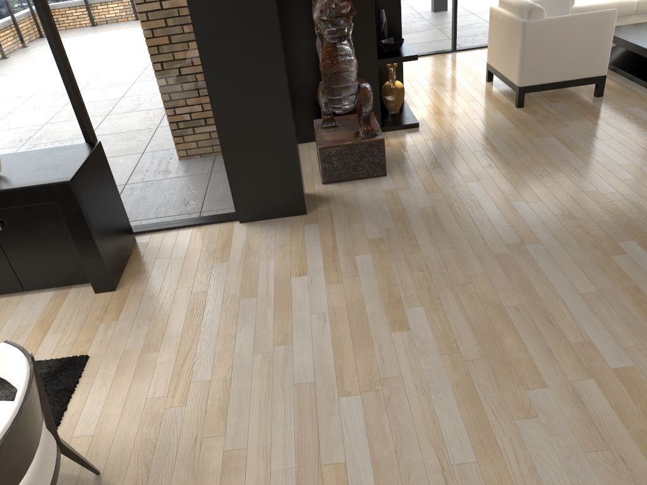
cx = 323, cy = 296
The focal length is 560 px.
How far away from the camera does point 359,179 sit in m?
4.37

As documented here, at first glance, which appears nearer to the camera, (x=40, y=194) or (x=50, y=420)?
(x=50, y=420)

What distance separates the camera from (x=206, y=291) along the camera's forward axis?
131 inches

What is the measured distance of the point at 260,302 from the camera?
3168 mm

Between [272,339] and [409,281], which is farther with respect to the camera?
[409,281]

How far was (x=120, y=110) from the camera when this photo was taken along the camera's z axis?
11.8ft

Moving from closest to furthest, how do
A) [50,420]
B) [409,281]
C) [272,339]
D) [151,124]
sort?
1. [50,420]
2. [272,339]
3. [409,281]
4. [151,124]

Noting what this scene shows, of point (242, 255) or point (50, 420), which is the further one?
point (242, 255)

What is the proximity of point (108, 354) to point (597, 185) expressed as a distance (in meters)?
3.32

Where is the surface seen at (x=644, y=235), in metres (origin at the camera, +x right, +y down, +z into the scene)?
(1.88, -0.35, 3.27)

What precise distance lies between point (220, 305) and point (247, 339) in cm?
38

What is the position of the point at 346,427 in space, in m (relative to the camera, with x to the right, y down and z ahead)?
(0.10, 0.56, 2.35)

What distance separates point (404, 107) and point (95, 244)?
3476mm

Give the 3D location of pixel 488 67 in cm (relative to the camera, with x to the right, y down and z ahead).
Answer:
(175, -242, 591)

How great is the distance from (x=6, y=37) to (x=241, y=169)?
1557 mm

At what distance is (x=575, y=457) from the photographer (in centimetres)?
211

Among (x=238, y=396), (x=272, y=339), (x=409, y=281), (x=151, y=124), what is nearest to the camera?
(x=238, y=396)

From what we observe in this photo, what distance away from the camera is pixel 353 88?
4084 mm

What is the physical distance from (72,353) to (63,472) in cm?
82

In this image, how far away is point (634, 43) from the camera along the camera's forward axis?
17.4 ft

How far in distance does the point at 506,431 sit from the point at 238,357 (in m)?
1.31

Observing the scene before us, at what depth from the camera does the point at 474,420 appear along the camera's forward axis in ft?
7.56

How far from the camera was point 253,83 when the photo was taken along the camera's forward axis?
11.3 feet
